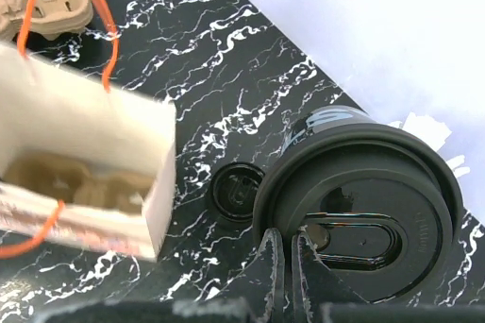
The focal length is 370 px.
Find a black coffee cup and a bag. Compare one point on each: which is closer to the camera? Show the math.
Black coffee cup: at (374, 195), depth ≈ 14.2 cm
Bag: at (109, 136), depth ≈ 46.2 cm
Comparison: 14.2 < 46.2
Closer: black coffee cup
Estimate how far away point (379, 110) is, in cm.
71.5
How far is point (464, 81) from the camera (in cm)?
55.6
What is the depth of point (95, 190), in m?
0.51
